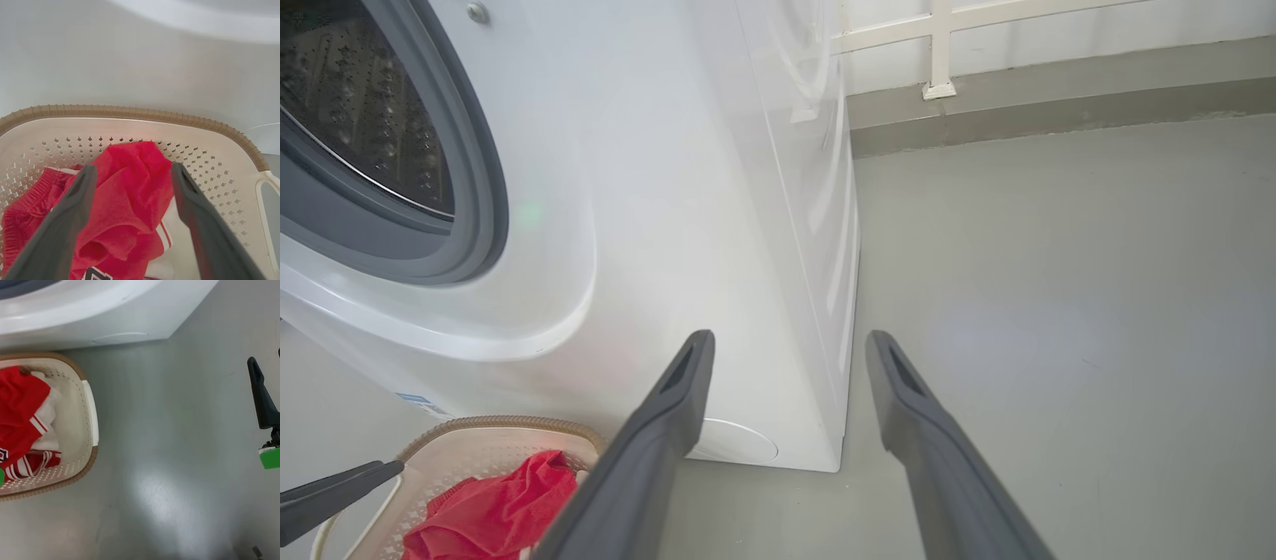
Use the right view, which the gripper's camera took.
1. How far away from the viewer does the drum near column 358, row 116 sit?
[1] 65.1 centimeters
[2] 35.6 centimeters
2
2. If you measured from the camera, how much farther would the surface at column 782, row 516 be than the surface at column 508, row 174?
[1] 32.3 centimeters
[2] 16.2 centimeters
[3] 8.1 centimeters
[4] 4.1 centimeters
2
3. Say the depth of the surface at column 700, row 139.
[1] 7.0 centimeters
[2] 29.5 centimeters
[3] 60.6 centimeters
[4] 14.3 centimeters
4
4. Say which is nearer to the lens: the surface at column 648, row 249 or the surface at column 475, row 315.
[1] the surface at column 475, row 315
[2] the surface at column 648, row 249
2
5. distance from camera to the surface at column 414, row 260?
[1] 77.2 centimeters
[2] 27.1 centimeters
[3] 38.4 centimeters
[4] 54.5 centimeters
2
